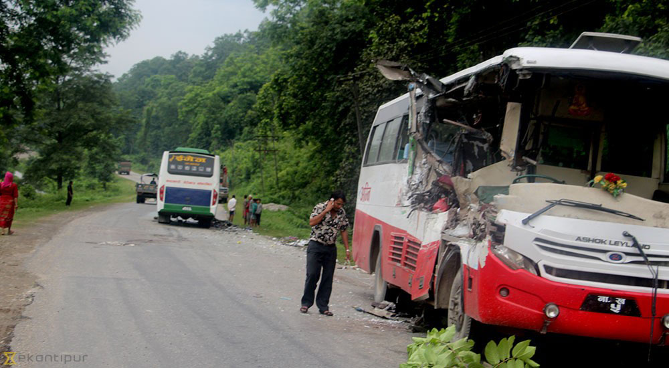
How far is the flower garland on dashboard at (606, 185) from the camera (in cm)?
636.3
